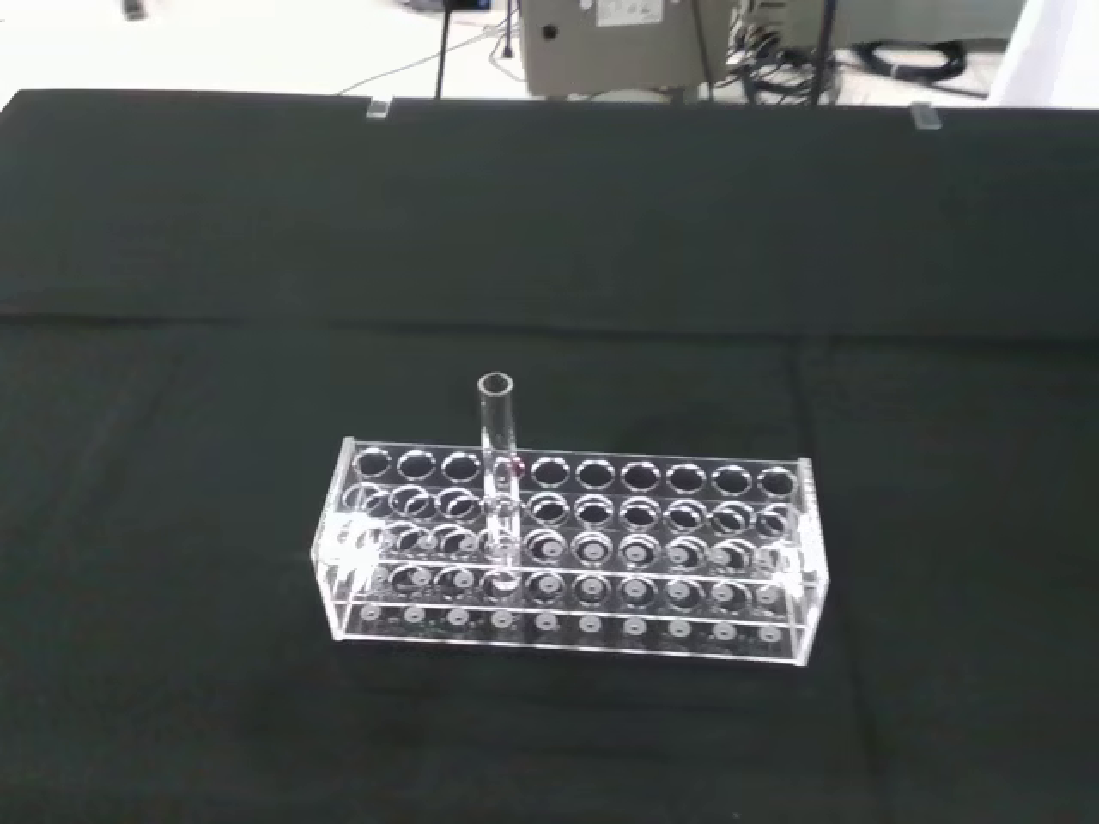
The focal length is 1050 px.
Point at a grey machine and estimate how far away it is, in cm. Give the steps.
Pixel: (586, 47)
Endpoints: (522, 48), (727, 48)
Size in the image = 727 - 522 = 205 px
True size: about 39.6 cm
Distance from the camera = focal length * true size / size in the image = 1050 * 39.6 / 205 = 202.8 cm
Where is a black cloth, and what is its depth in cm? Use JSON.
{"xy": [246, 282], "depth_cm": 78.7}
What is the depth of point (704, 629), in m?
0.559
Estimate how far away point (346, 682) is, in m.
0.542
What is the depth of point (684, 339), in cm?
74.0
